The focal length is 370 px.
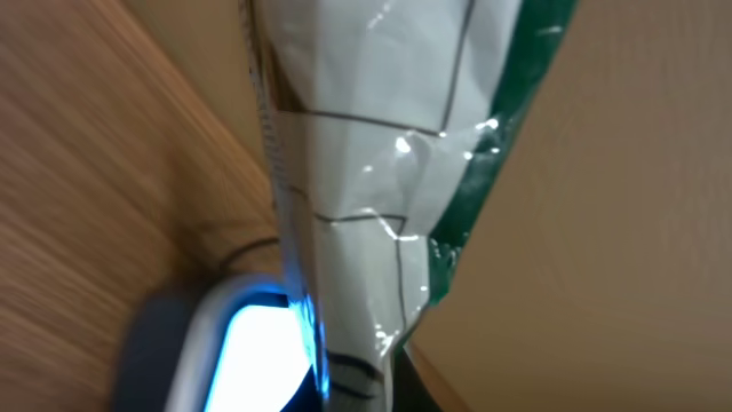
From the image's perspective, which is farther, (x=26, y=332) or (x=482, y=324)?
(x=482, y=324)

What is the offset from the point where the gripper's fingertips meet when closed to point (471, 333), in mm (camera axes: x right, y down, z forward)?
(119, 105, 306)

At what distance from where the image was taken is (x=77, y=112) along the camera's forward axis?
19.4 cm

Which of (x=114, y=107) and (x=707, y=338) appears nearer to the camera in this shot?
(x=114, y=107)

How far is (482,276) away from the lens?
1.081 feet

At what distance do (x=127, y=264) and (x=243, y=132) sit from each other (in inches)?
4.97

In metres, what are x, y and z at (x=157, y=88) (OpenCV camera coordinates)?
(-0.133, -0.075, 0.238)

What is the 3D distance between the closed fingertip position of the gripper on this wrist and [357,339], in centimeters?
4.1

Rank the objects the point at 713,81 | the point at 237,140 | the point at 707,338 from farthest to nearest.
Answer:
1. the point at 707,338
2. the point at 237,140
3. the point at 713,81

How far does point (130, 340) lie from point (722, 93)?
1.072 feet

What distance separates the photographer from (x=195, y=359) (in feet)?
0.44

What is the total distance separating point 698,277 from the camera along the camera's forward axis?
0.27 meters

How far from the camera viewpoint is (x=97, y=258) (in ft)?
0.61

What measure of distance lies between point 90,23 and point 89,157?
8.2 cm

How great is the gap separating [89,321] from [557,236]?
0.30 meters

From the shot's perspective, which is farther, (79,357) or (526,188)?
(526,188)

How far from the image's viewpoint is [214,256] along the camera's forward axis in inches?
9.69

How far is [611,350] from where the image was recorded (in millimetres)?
358

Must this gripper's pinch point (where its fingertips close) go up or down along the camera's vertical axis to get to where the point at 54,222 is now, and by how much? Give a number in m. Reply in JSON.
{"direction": "up", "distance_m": 0.026}

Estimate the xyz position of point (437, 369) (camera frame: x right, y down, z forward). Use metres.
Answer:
(0.098, 0.214, 0.483)

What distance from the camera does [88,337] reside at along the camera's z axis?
0.18 meters

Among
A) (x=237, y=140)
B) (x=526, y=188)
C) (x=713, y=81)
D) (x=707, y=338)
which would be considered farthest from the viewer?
(x=707, y=338)

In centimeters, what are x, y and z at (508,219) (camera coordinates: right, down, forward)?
(10.9, 1.1, 27.6)

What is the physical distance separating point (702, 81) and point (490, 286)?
0.21 meters

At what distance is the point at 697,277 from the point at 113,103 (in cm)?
40.9

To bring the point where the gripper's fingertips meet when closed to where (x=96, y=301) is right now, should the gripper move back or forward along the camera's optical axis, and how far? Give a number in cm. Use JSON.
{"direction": "forward", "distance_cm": 8.8}

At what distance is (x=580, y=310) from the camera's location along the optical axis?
0.33m
